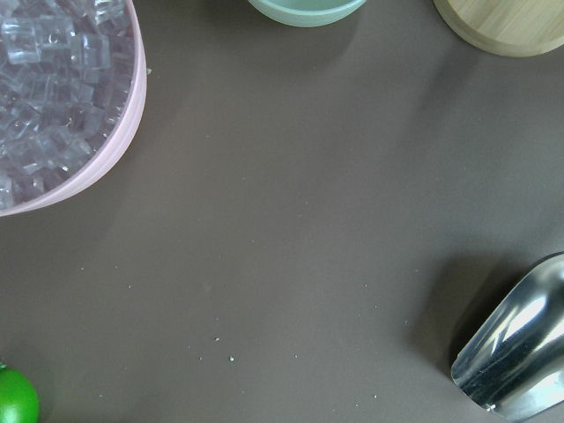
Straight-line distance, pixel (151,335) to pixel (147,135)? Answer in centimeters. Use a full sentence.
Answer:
The estimated distance from pixel (147,135) to pixel (151,335) is 16.6 cm.
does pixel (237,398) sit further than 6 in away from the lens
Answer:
yes
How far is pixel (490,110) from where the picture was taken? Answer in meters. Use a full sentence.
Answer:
In this image, the depth of pixel (490,110) is roughly 0.351 m.
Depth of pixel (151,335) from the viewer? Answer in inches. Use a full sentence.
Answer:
Pixel (151,335) sits 13.0 in from the camera.
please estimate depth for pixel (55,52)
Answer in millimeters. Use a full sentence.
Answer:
From the lens, pixel (55,52) is about 291 mm away.
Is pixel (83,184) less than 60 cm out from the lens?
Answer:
yes
